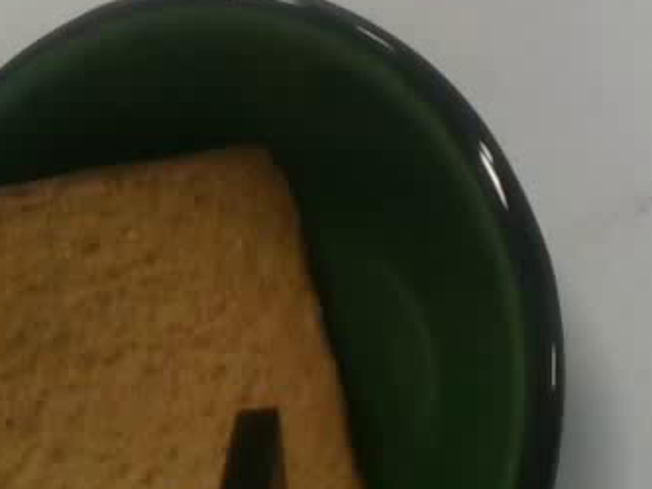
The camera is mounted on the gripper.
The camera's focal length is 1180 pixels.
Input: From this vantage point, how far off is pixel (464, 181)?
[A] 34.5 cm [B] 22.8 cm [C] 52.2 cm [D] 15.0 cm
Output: B
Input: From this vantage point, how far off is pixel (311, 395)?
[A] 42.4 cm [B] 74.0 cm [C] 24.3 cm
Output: C
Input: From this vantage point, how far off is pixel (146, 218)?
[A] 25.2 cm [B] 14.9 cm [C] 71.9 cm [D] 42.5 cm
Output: A
